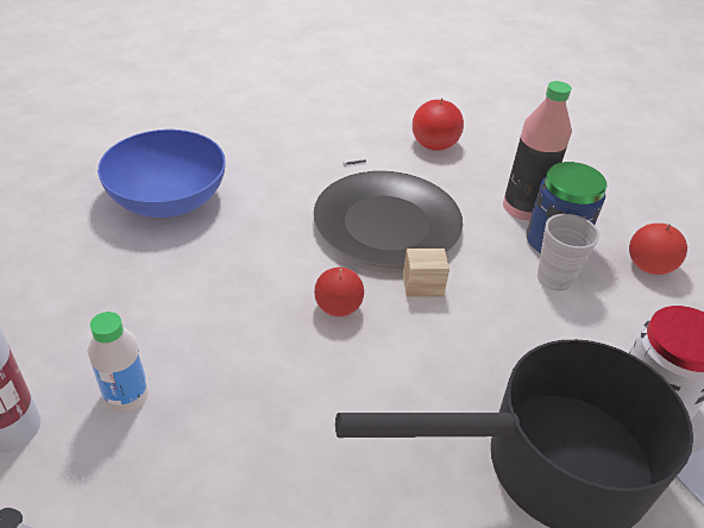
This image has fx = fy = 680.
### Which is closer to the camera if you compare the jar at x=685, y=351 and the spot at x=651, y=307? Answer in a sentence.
From the camera's viewpoint, the closer of the jar at x=685, y=351 and the spot at x=651, y=307 is the jar at x=685, y=351.

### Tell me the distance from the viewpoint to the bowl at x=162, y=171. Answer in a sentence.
The picture puts the bowl at x=162, y=171 at a depth of 103.0 cm.

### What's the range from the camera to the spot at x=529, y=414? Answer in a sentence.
By my estimate, the spot at x=529, y=414 is 75.6 cm from the camera.

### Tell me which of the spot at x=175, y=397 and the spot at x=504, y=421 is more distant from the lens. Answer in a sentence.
Checking the spot at x=175, y=397 against the spot at x=504, y=421, the farther from the camera turns out to be the spot at x=175, y=397.

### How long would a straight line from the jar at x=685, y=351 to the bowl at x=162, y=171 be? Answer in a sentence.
The 3D distance between the jar at x=685, y=351 and the bowl at x=162, y=171 comes to 74.0 cm.

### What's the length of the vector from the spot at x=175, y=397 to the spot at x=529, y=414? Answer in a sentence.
A string stretched from the spot at x=175, y=397 to the spot at x=529, y=414 would measure 38.9 cm.

